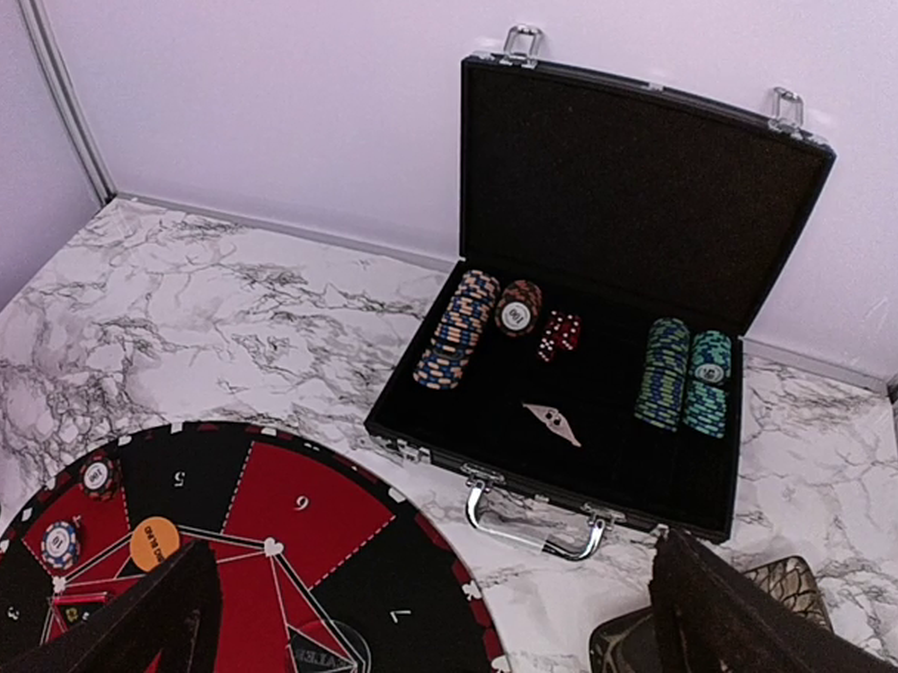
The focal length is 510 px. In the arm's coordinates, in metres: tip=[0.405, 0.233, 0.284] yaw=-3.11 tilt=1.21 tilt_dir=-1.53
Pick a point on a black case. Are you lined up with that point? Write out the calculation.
Black case: pixel (646, 201)
Spot straight below the gripper: (446, 663)
Error right in the picture ≈ 0.175 m
Error up in the picture ≈ 0.308 m
Picture right, in the arm's axes = (cos(yaw), sin(yaw)) = (cos(-3.11), sin(-3.11)) = (-1.000, -0.032)
Picture up, in the arm's axes = (-sin(yaw), cos(yaw)) = (0.032, -1.000)
Move = error right × picture right + error up × picture up = 0.175 × (-1.000, -0.032) + 0.308 × (0.032, -1.000) = (-0.165, -0.314) m
Goal = tip + move = (0.405, 0.233) + (-0.165, -0.314) = (0.240, -0.081) m
Distance to move = √((-0.165)² + (-0.314)²) = 0.355 m
Lined up (within 0.02 m)? 0.355 ≥ 0.02, so no
